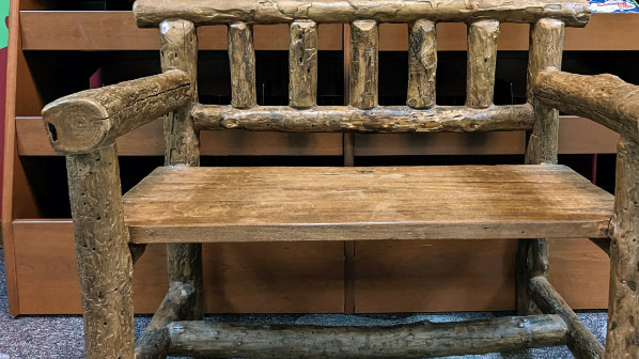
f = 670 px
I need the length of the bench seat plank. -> 0.98 m.
